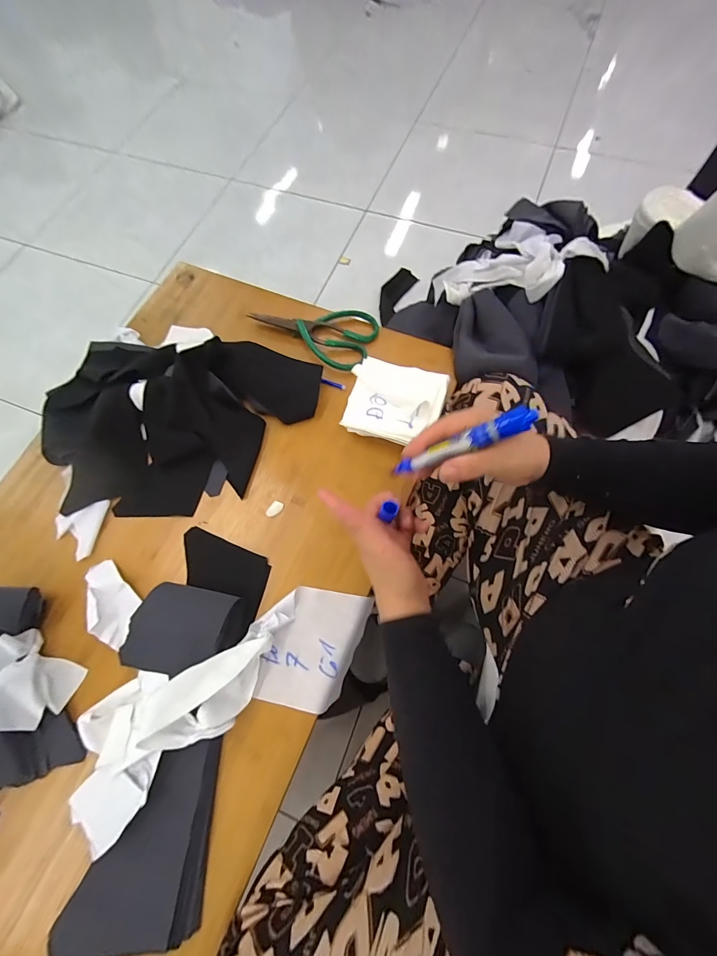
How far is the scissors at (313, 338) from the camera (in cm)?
51.8
